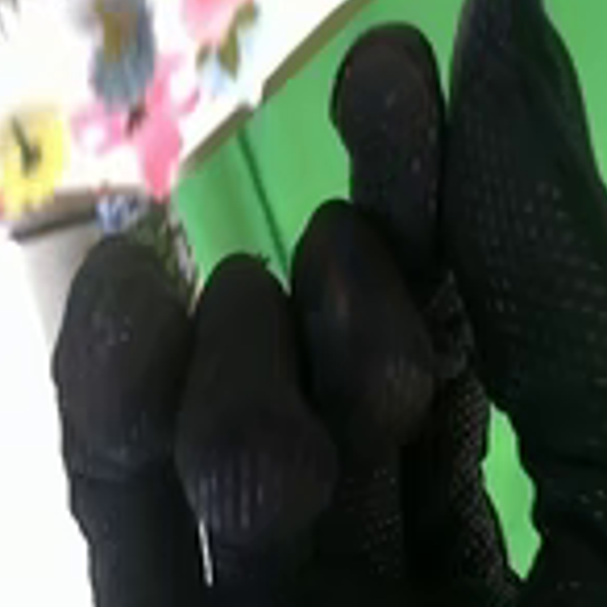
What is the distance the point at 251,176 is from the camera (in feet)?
4.496

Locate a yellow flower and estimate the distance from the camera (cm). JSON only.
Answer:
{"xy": [31, 155], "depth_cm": 25.7}

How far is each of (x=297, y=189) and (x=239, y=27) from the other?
1.078 metres

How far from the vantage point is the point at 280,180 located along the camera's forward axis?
1.345 meters

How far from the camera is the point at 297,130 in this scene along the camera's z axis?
1.314 metres

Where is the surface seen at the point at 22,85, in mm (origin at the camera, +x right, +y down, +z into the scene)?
(-131, -57, 224)

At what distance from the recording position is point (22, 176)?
26.1 cm

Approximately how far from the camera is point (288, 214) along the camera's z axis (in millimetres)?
1352

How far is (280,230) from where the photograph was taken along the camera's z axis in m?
1.362

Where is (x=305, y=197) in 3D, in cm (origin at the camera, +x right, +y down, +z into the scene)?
(0.7, -16.8, 133.3)

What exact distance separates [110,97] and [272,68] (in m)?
0.219

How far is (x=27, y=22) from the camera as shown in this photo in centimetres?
19.8

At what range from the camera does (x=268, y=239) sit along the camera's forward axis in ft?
4.546

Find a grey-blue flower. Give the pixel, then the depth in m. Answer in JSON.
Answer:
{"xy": [122, 35], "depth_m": 0.214}
